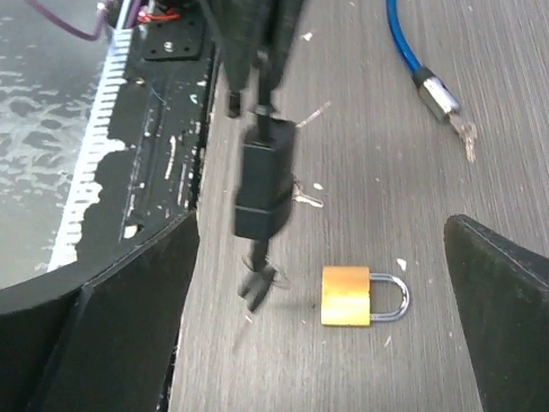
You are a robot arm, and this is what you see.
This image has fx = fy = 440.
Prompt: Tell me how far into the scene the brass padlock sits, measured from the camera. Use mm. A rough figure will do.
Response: 364 mm

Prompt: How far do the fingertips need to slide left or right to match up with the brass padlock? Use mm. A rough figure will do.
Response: 19 mm right

